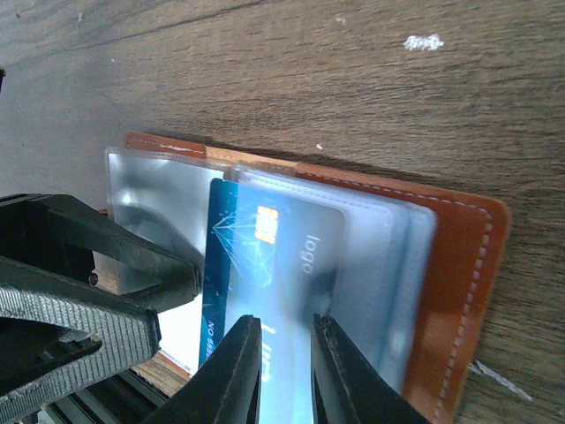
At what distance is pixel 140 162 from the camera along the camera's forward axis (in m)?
0.152

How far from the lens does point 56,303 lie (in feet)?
0.321

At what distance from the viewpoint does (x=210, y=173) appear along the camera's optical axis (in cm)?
12.5

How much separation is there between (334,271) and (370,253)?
12 mm

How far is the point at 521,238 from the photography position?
0.078 metres

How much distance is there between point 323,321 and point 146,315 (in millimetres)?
53

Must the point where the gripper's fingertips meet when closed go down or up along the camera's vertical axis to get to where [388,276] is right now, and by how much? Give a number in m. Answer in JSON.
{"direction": "up", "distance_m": 0.018}

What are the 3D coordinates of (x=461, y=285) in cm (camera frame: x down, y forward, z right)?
(1.8, 8.4, 4.4)

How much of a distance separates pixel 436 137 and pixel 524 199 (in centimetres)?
2.5

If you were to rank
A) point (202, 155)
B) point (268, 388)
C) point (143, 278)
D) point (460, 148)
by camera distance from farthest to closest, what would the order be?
point (143, 278) > point (202, 155) > point (268, 388) > point (460, 148)

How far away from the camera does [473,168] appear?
83 mm

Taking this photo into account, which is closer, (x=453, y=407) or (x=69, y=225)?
(x=453, y=407)

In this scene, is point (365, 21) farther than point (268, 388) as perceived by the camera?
No

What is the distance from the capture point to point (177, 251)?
145 millimetres

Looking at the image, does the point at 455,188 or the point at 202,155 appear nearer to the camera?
the point at 455,188

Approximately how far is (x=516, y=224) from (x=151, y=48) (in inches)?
6.10

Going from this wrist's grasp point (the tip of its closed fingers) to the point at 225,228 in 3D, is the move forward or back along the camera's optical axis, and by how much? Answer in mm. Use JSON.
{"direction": "forward", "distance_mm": 24}

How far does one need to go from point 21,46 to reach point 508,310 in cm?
32.0

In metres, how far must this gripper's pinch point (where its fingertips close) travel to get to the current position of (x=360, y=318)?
0.021

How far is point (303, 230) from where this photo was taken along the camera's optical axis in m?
0.100

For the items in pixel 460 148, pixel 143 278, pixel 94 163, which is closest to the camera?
pixel 460 148

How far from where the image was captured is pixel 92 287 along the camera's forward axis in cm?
10.4

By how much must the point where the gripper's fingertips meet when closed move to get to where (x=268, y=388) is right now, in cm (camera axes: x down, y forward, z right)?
(2.5, 2.0, -0.6)

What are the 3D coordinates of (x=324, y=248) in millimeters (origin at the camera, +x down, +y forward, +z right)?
(10, 97, 12)

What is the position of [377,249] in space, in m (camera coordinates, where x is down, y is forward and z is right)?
(0.010, 0.088, 0.025)

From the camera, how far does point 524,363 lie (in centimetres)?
8.1

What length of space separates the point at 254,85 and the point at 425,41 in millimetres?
57
